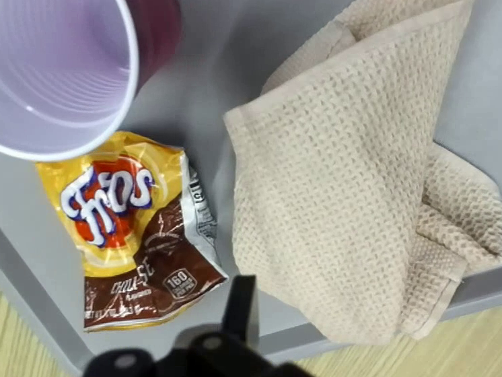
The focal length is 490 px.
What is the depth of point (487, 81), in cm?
28.8
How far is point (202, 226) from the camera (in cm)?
33.6
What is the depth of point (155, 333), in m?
0.39
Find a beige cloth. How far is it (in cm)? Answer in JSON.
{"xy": [369, 216], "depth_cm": 24.7}
